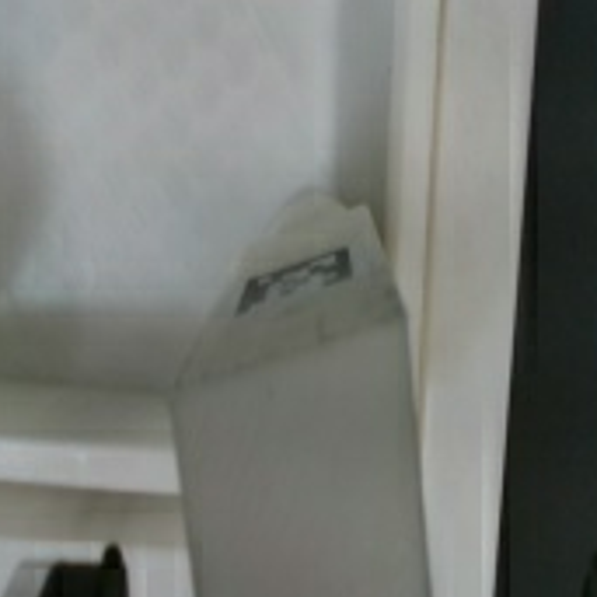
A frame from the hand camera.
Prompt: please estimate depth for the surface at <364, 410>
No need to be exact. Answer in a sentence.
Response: The camera is separated from the surface at <364, 410> by 7 cm.

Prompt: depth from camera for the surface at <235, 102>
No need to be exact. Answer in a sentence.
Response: The depth at the surface at <235, 102> is 15 cm.

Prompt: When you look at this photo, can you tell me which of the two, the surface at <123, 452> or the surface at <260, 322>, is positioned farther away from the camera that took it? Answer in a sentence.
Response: Of the two, the surface at <123, 452> and the surface at <260, 322>, the farther is the surface at <123, 452>.

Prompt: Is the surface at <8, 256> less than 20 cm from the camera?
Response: Yes.

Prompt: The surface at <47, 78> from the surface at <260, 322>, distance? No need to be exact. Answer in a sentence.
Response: The distance from the surface at <47, 78> to the surface at <260, 322> is 10 cm.

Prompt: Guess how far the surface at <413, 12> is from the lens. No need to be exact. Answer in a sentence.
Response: From the lens, the surface at <413, 12> is about 12 cm away.

